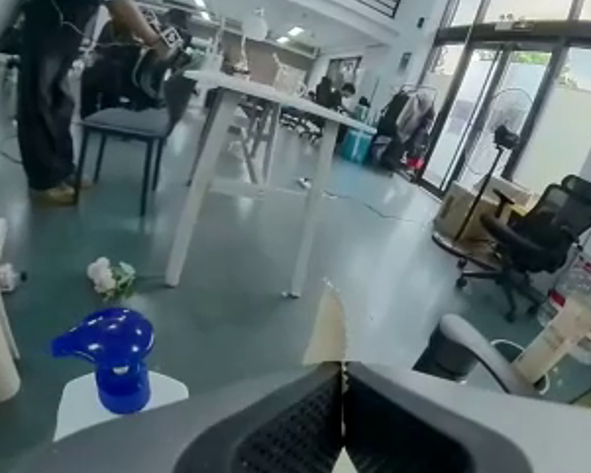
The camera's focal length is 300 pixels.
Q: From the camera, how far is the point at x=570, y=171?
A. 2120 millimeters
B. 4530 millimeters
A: A
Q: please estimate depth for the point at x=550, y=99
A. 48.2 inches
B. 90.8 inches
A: B
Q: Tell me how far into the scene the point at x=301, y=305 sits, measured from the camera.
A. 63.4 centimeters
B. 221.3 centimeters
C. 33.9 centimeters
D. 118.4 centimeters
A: D
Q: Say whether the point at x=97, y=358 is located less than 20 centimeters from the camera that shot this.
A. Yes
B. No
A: A
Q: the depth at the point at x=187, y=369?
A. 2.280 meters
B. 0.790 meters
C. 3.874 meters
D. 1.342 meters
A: B
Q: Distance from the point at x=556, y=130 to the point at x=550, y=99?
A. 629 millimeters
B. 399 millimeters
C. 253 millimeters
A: B
